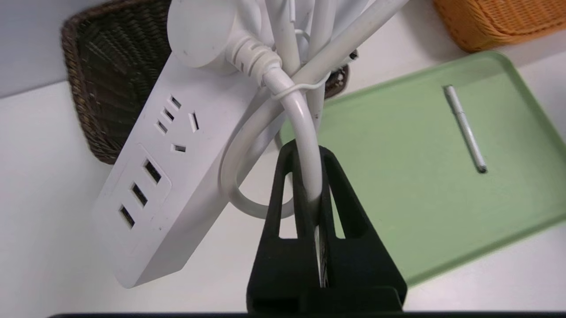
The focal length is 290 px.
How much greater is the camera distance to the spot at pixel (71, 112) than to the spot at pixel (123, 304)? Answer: 6.8 cm
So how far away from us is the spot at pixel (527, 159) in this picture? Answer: 40.4 cm
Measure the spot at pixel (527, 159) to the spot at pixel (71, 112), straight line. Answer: 66.3 cm
